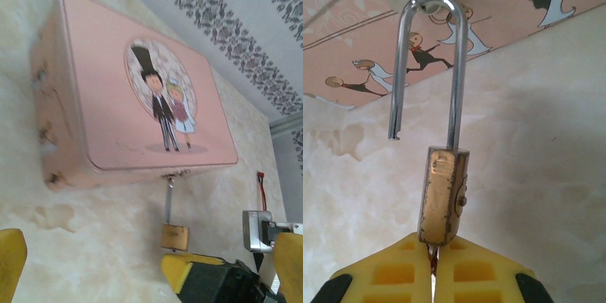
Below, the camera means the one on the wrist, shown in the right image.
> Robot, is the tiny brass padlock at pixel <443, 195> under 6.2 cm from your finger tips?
Yes
